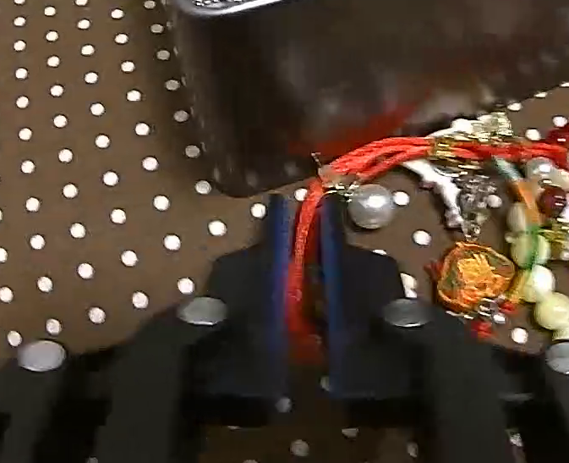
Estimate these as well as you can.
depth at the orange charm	0.12 metres.
